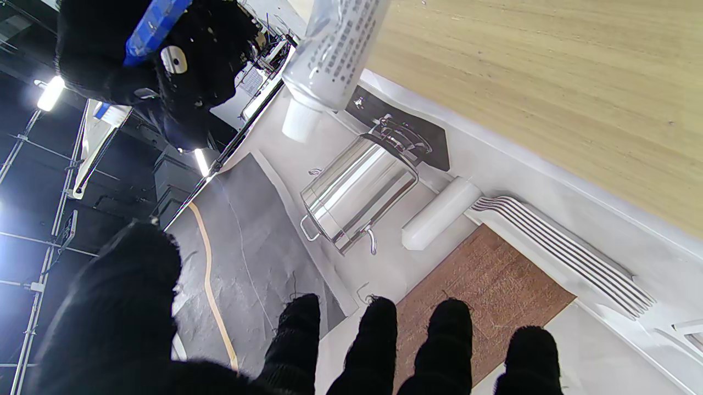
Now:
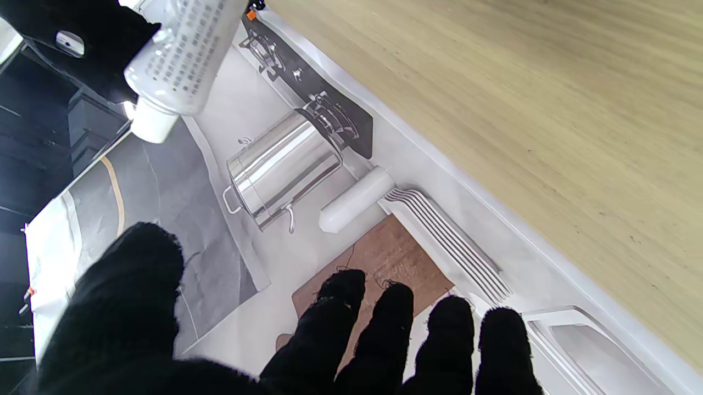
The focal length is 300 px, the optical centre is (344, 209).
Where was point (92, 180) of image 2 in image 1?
[182, 223]
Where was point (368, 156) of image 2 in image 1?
[445, 168]
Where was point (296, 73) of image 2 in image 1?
[358, 102]
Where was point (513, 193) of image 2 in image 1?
[641, 180]
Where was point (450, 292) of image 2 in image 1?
[572, 305]
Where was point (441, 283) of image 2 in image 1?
[558, 295]
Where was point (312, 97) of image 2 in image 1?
[376, 122]
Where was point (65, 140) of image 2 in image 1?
[152, 196]
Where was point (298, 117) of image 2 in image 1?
[365, 142]
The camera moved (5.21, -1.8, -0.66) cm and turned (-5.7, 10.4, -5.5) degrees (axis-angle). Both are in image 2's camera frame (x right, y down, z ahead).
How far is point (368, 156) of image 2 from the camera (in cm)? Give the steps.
Same point in image 1: (445, 168)
Lens distortion: small
Without the rotation = (445, 168) rotated by (5.7, -10.4, 5.5) degrees = (393, 147)
Parallax in x = 393 - 368 = 25 px
Pixels from centre = 393 - 344 = 49 px
Depth = (focal length · move right - pixels from centre · move ahead) / parallax = (300 · 5.21 - 49 · (-0.66)) / 25 = (1563 - (-32.34)) / 25 = 1595.34 / 25 = 63.8 cm
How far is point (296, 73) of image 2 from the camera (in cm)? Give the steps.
Same point in image 1: (358, 102)
Lens distortion: small
Without the rotation = (358, 102) rotated by (5.7, -10.4, 5.5) degrees = (315, 66)
Parallax in x = 315 - 296 = 19 px
Pixels from centre = 315 - 344 = -29 px
Depth = (focal length · move right - pixels from centre · move ahead) / parallax = (300 · 5.21 - (-29) · (-0.66)) / 19 = (1563 - 19.14) / 19 = 1543.86 / 19 = 81.3 cm
